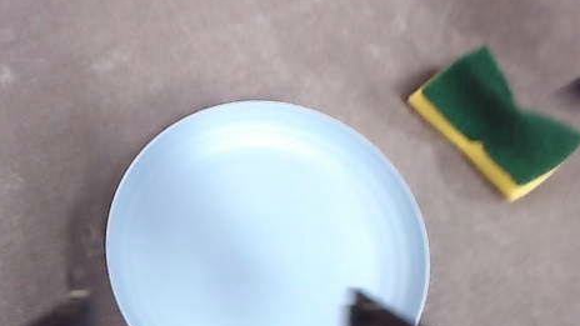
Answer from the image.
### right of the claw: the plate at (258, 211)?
Yes

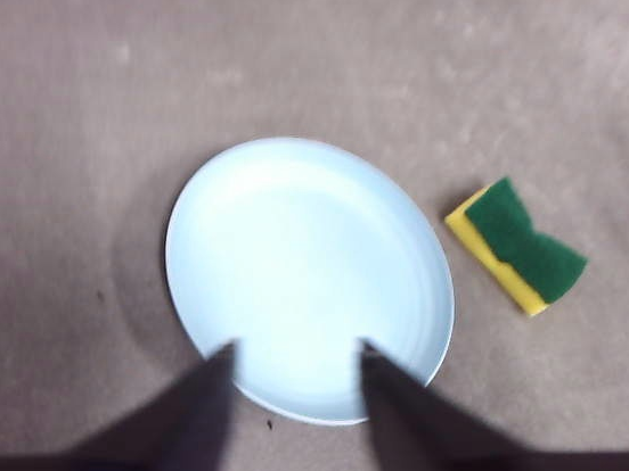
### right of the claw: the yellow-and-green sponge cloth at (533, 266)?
Yes

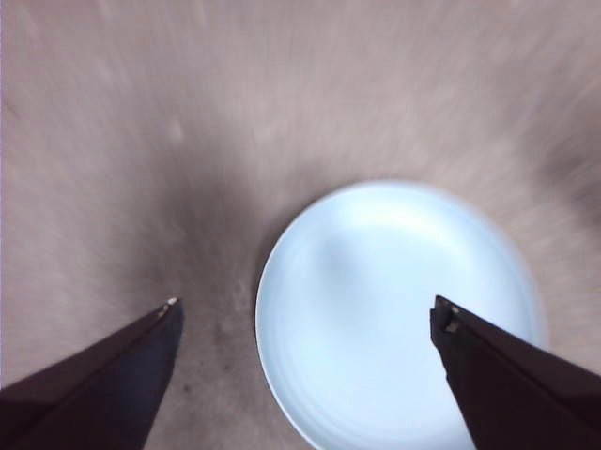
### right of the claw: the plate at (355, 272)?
Yes

